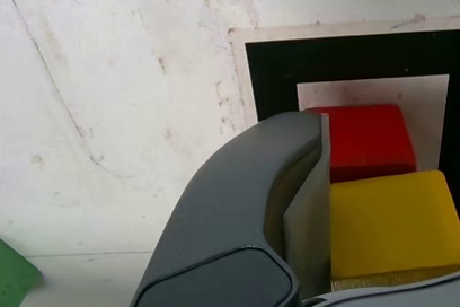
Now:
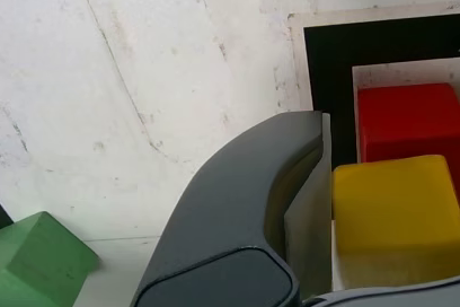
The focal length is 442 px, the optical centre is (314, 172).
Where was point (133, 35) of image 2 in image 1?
[67, 45]
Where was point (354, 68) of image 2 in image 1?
[299, 85]
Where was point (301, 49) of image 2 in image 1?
[243, 64]
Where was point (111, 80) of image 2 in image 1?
[46, 91]
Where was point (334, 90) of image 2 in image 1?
[279, 108]
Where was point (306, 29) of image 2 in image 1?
[247, 45]
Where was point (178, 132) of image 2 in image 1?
[119, 147]
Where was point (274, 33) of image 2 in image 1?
[214, 47]
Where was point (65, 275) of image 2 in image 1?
[1, 293]
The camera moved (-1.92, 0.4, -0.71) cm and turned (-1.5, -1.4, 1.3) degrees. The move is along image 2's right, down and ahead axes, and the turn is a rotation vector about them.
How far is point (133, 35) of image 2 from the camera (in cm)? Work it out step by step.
Match in image 1: (67, 45)
Lens distortion: small
Without the rotation = (67, 45) rotated by (1.5, 1.4, -1.3) degrees = (76, 40)
Disparity in x = 76 - 133 = -57 px
Pixels from centre = 76 - 314 = -238 px
Depth = (focal length * move right - pixels from centre * move ahead) / disparity = (442 * (-1.92) - (-238) * (-0.71)) / (-57) = (-848.64 - 168.98) / (-57) = -1017.62 / (-57) = 17.9 cm
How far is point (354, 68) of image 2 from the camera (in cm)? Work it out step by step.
Match in image 1: (299, 85)
Lens distortion: small
Without the rotation = (299, 85) rotated by (1.5, 1.4, -1.3) degrees = (308, 73)
Disparity in x = 308 - 354 = -46 px
Pixels from centre = 308 - 314 = -6 px
Depth = (focal length * move right - pixels from centre * move ahead) / disparity = (442 * (-1.92) - (-6) * (-0.71)) / (-46) = (-848.64 - 4.26) / (-46) = -852.9 / (-46) = 18.5 cm
